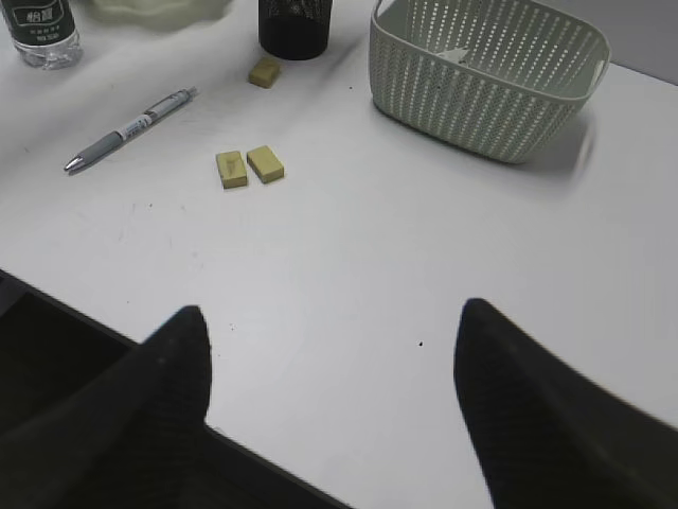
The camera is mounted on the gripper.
the yellow-brown eraser at (262, 159) L-R distance from jaws: left 2.3 in
the pen at (113, 140) left/right of gripper: left
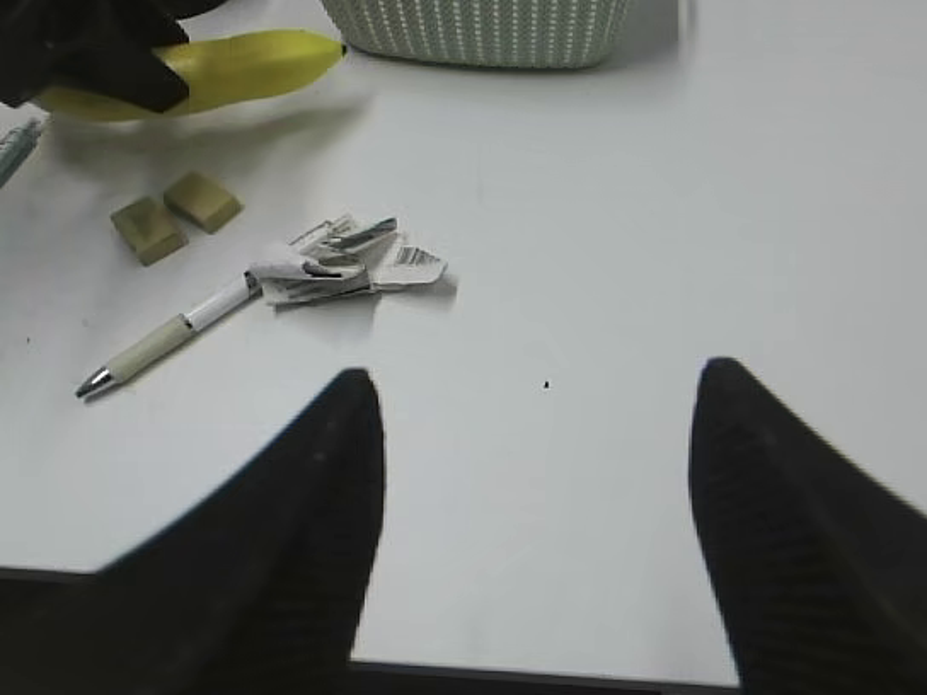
the yellow-brown eraser at (195, 196) L-R distance from jaws: left 6.8 in
the paper at (343, 259) left/right of gripper: left
